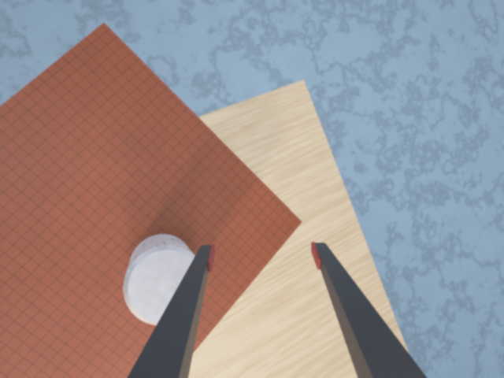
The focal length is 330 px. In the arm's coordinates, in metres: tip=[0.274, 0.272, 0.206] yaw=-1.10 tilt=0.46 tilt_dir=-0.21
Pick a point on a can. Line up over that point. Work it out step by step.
Can: at (155, 276)
Going straight down, the gripper lands at: (189, 216)
Offset right in the image ≈ -0.044 m
Offset up in the image ≈ -0.046 m
Image right, in the arm's axes = (cos(yaw), sin(yaw)) = (cos(-1.10), sin(-1.10)) = (0.454, -0.891)
Image up, in the arm's axes = (-sin(yaw), cos(yaw)) = (0.891, 0.454)
Move = offset right × image right + offset up × image up = -0.044 × (0.454, -0.891) + (-0.046) × (0.891, 0.454) = (-0.061, 0.018) m
New position = tip + move = (0.274, 0.272) + (-0.061, 0.018) = (0.213, 0.290) m
Length of the move = √((-0.061)² + 0.018²) = 0.064 m
Lined up to begin with (within 0.02 m)? 0.064 ≥ 0.02, so no
